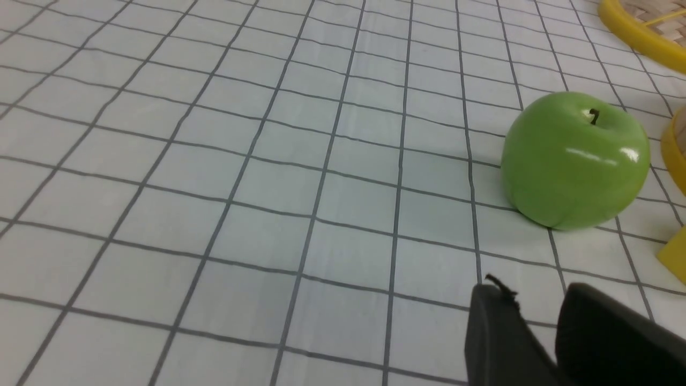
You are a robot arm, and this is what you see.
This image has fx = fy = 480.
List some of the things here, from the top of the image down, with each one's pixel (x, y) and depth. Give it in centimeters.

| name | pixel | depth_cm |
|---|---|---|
| yellow object | [639, 36] | 50.7 |
| green apple | [571, 160] | 25.9 |

